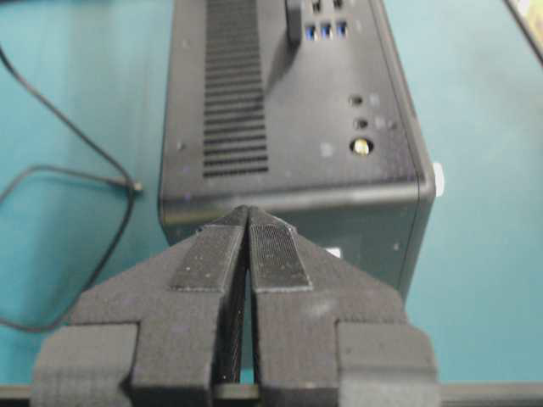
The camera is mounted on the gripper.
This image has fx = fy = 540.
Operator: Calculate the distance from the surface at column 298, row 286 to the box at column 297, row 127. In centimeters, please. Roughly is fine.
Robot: Approx. 16 centimeters.
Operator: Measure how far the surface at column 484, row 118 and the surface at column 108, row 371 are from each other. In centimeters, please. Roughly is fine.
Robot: Approx. 50 centimeters.
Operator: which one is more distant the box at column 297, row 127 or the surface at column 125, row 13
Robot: The surface at column 125, row 13.
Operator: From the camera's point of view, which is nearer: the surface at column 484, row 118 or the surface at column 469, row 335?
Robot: The surface at column 469, row 335.
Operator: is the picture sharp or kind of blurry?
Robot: a bit soft and blurry
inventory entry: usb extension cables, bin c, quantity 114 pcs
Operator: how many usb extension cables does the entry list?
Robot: 114 pcs
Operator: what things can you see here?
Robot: a dark metal case, a black cable, gripper fingers
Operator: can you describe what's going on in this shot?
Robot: a gripper with two dark fingers is pointing at a dark metal case with vent slots and blue ports. the case sits on a teal surface. a thin black cable curves along the left side.
